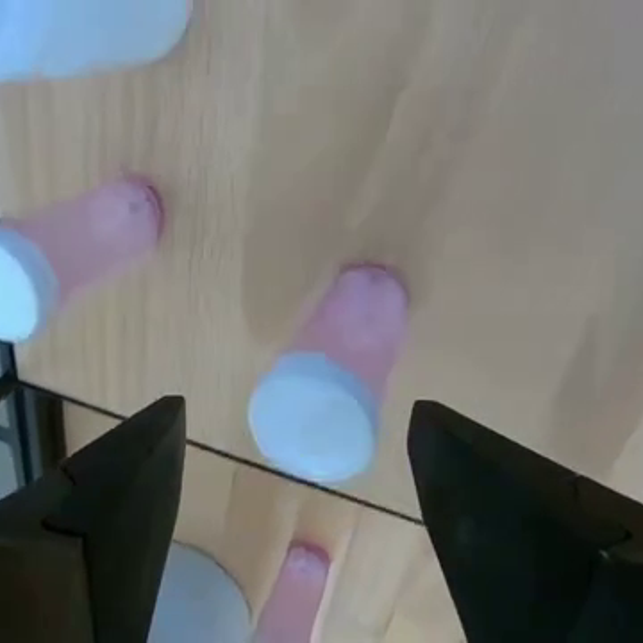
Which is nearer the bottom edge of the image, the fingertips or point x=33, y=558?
point x=33, y=558
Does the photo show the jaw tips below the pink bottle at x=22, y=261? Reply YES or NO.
YES
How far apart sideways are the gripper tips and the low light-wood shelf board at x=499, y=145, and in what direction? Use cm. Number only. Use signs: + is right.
4.9
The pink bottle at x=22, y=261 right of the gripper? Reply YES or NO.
NO
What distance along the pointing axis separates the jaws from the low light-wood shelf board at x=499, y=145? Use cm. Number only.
4.5
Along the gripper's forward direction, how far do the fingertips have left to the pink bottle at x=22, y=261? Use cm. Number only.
2.8
